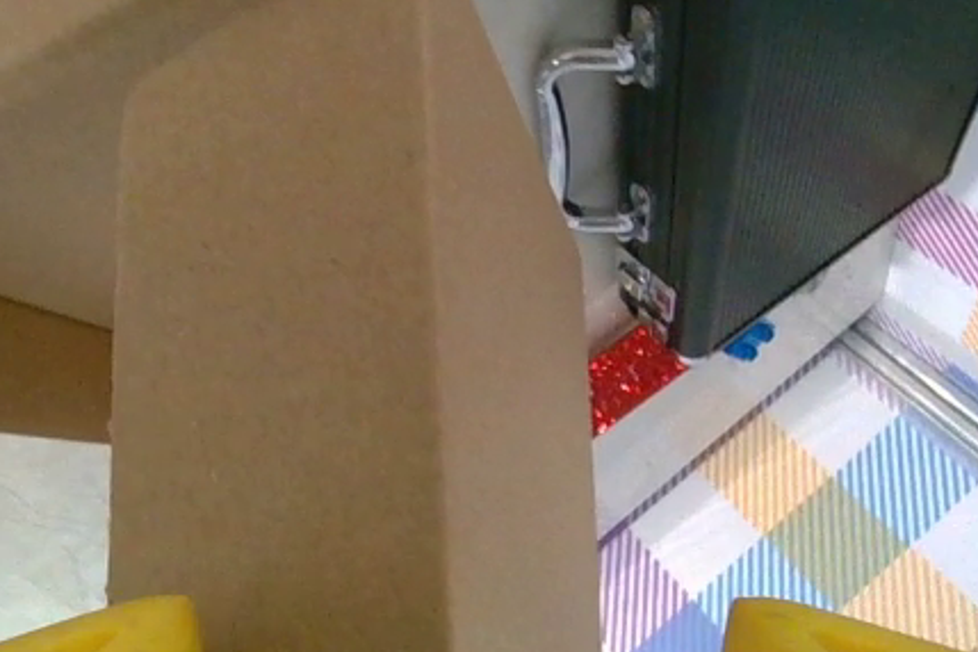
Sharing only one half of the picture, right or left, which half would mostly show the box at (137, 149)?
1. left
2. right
1
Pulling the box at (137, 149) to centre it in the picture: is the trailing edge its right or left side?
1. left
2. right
1
